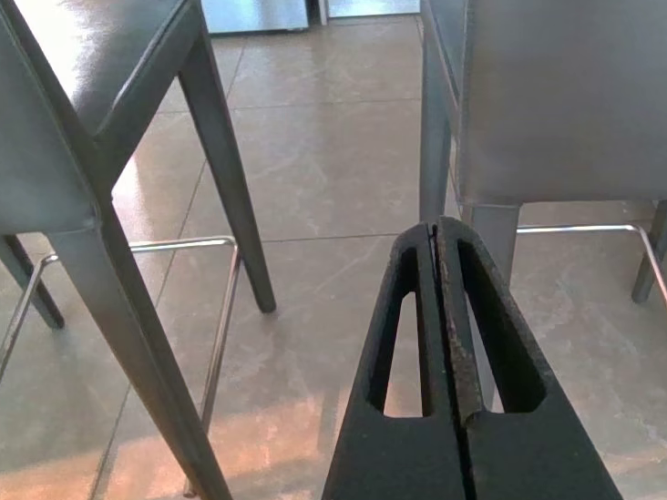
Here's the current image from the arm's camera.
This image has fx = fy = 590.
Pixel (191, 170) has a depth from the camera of 1448 millimeters.
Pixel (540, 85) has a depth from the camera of 352 millimeters.
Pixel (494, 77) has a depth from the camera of 353 millimeters.
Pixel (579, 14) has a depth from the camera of 322 millimeters.
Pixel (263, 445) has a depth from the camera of 869 millimeters.
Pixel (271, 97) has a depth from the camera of 1700 millimeters.
